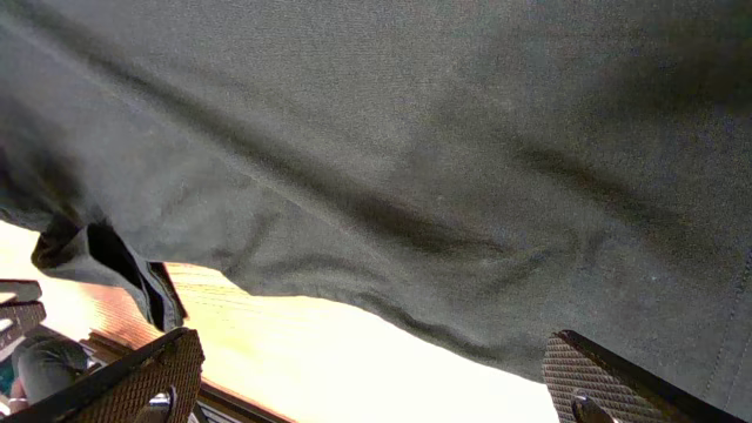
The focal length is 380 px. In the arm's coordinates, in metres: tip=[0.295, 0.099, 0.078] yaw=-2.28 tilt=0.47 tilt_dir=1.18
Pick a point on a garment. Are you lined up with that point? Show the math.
Garment: pixel (458, 165)
Where the gripper would land: (463, 191)
Error right in the picture: about -0.003 m
Error up in the picture: about 0.012 m
Picture right, in the arm's axes = (cos(yaw), sin(yaw)) = (cos(-2.28), sin(-2.28)) = (-0.651, -0.759)
Picture up, in the arm's axes = (-sin(yaw), cos(yaw)) = (0.759, -0.651)
Move = error right * picture right + error up * picture up = -0.003 * (-0.651, -0.759) + 0.012 * (0.759, -0.651) = (0.011, -0.006) m
Goal = tip + move = (0.295, 0.099) + (0.011, -0.006) = (0.306, 0.093) m
Length of the move = sqrt(0.011^2 + (-0.006)^2) = 0.013 m
Lined up (within 0.02 m)? 0.013 < 0.02, so yes
